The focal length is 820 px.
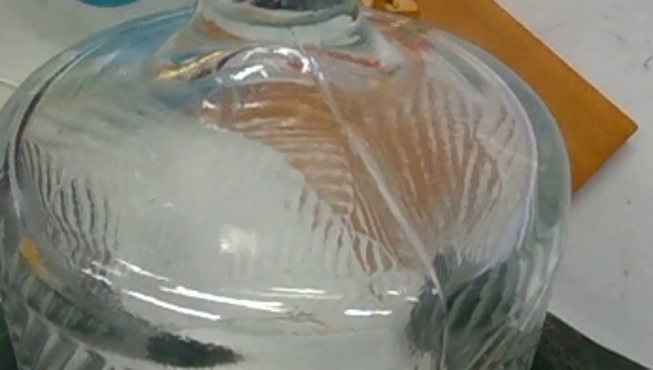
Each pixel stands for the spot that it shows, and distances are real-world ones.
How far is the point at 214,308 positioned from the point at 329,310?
0.01 meters

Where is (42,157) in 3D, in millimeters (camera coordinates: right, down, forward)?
(-33, -3, 94)

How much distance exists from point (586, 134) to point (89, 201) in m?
0.36

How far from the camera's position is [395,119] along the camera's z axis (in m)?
0.10

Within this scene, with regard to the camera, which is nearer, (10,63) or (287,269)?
(287,269)

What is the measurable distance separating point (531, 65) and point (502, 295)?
35.2cm

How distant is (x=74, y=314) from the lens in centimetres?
8.8

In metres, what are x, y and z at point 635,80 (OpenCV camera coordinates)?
(0.165, -0.056, 0.445)

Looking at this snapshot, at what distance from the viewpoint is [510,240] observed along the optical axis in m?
0.10

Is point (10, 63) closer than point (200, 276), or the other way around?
point (200, 276)

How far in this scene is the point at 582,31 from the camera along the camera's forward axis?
45.3 cm

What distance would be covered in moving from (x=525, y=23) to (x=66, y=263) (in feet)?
1.33

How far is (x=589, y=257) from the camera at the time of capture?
16.62 inches

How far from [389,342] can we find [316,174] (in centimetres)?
2.0

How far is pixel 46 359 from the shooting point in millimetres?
94

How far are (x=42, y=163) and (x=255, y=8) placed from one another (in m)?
0.03

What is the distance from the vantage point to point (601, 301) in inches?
16.42

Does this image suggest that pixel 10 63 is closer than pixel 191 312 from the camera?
No

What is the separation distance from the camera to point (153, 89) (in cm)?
9.6

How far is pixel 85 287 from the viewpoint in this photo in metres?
0.09

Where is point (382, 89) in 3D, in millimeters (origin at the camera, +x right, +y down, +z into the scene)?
(6, -11, 96)
